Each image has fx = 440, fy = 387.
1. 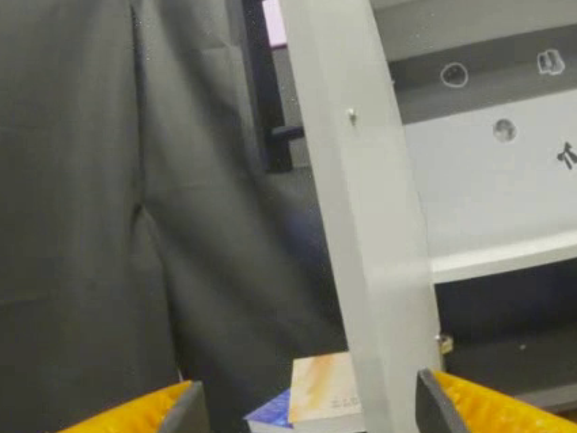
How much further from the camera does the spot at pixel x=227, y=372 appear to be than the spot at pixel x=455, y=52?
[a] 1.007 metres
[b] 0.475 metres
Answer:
b
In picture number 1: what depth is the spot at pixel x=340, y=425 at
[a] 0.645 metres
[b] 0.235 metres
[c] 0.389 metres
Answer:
a
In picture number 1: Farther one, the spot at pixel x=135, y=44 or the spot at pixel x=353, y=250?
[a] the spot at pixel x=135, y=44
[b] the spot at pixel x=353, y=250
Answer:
a
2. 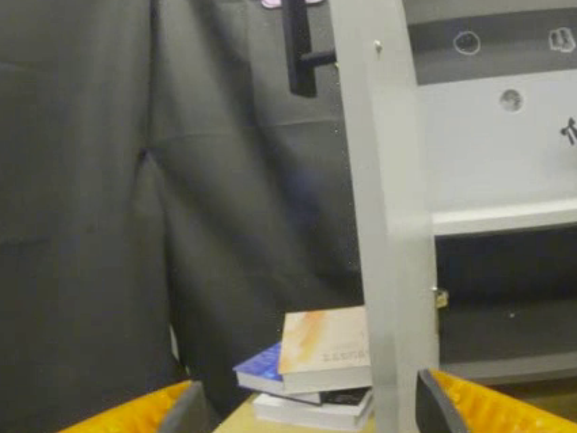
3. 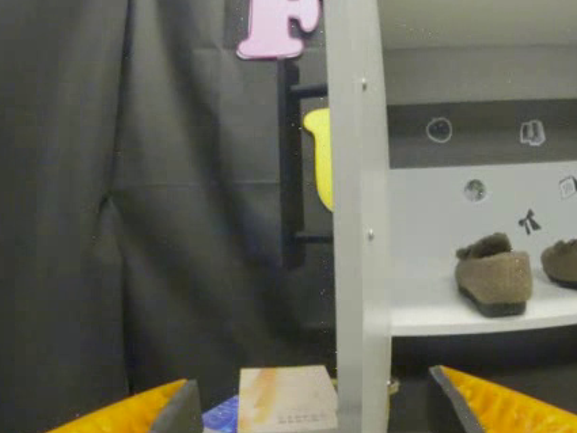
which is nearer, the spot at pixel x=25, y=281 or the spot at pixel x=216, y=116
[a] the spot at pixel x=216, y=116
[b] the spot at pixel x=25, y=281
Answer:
b
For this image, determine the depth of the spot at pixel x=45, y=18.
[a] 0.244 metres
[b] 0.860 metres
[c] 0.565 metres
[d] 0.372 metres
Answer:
b
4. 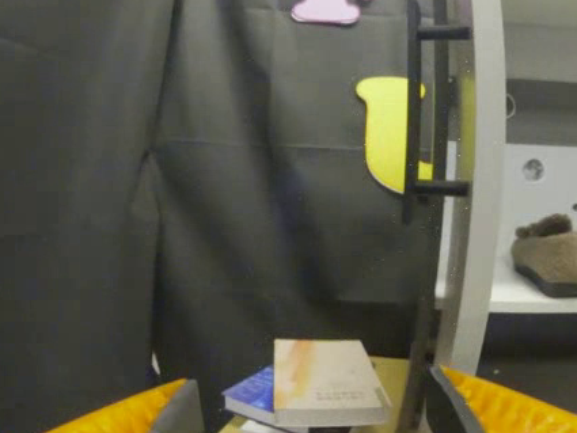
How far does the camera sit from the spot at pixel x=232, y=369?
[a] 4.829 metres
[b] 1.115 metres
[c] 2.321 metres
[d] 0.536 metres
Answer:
b
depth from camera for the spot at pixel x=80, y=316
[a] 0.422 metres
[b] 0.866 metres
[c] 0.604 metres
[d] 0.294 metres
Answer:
b
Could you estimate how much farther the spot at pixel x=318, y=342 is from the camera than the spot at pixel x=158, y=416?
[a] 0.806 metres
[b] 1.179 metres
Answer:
a
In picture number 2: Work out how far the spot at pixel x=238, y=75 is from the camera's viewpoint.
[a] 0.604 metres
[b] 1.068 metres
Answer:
b
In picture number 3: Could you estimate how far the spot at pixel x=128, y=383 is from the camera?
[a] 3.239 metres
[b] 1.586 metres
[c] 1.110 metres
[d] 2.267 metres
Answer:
c
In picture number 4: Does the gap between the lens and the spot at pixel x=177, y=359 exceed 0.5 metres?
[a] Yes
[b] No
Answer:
a
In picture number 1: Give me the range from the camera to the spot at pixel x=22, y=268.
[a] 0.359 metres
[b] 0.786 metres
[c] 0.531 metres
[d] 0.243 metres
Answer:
b
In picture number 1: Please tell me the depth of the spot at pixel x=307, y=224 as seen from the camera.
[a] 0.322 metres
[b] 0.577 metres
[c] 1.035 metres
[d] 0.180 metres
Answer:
c
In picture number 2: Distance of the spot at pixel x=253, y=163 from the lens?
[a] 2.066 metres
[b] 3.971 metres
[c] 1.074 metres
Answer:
c
